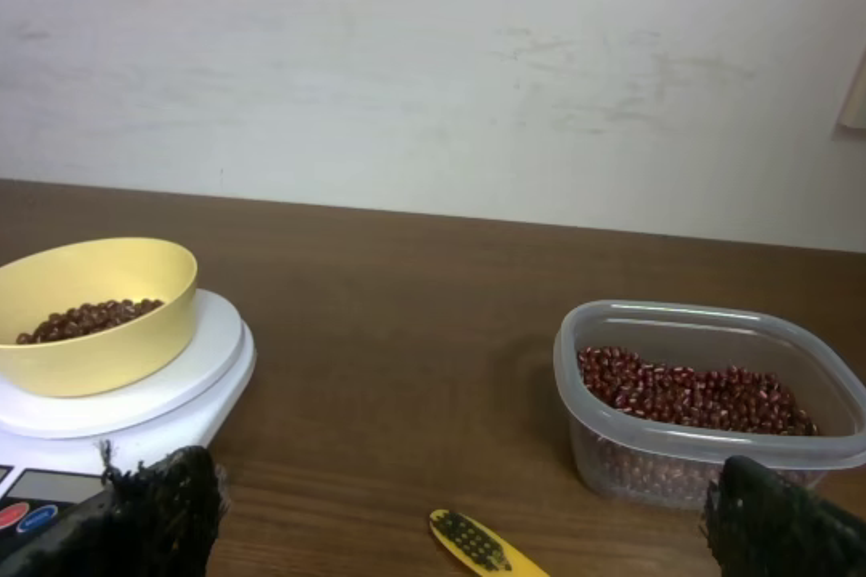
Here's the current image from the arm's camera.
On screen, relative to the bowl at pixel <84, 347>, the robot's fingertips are lower.
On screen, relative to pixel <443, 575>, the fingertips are higher.
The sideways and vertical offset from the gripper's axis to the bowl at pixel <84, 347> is 196 mm left and 64 mm down.
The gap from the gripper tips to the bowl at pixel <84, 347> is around 256 mm.
